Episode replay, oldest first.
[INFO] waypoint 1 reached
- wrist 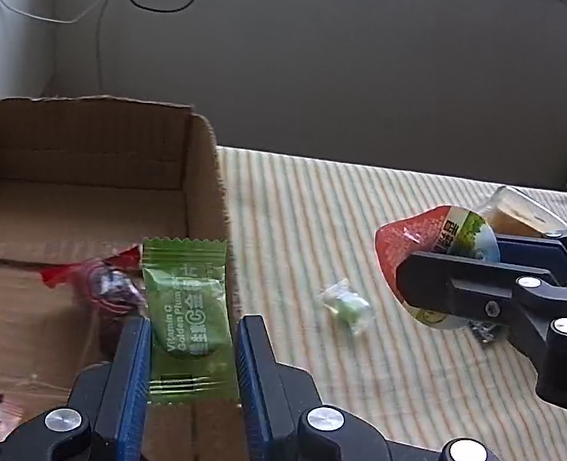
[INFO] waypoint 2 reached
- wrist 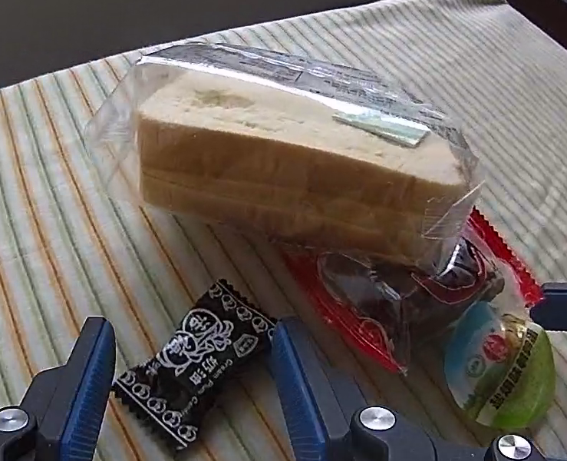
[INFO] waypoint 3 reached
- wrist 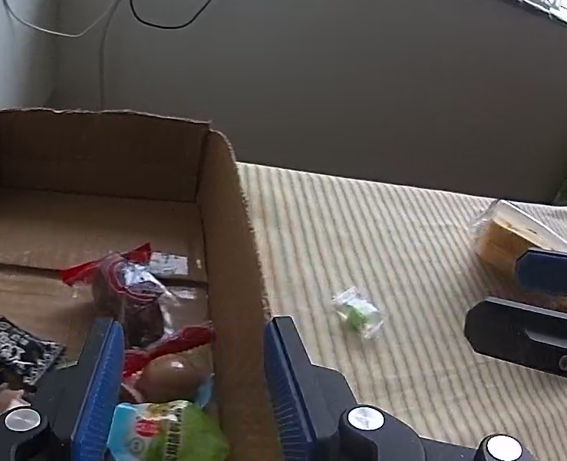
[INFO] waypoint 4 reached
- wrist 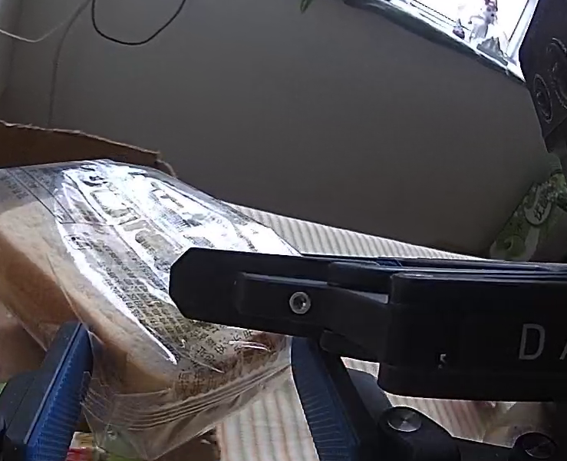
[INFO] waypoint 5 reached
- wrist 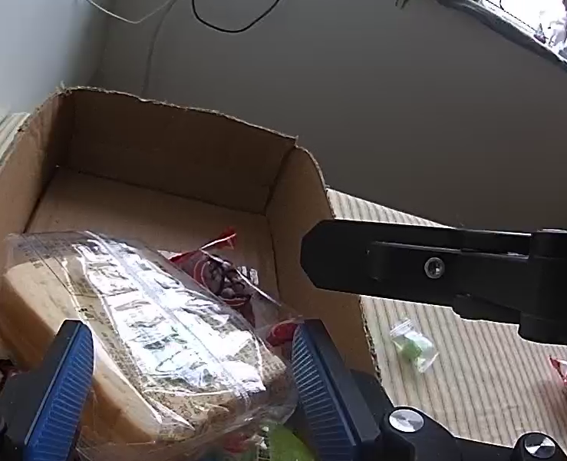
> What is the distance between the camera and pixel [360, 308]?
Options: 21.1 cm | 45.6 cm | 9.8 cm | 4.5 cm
21.1 cm
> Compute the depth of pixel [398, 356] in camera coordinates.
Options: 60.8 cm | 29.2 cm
29.2 cm
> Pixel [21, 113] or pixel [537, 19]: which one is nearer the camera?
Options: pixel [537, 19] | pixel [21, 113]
pixel [21, 113]
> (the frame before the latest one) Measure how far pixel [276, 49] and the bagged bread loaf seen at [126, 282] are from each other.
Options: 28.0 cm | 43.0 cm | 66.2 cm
66.2 cm
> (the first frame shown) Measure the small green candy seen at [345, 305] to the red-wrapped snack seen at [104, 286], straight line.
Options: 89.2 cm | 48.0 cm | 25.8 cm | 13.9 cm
13.9 cm
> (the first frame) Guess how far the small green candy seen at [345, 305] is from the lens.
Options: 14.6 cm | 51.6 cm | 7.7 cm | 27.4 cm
27.4 cm
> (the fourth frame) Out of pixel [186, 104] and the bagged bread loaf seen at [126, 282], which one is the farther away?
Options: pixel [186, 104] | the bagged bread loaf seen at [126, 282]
pixel [186, 104]
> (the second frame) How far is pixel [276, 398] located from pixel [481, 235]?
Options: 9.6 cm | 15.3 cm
9.6 cm
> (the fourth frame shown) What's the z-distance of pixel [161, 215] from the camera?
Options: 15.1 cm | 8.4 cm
15.1 cm
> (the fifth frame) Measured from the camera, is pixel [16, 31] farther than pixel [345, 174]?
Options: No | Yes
No
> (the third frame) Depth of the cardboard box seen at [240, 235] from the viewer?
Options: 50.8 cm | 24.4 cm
24.4 cm
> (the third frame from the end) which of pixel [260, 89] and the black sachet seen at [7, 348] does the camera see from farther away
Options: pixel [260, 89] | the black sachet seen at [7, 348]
pixel [260, 89]
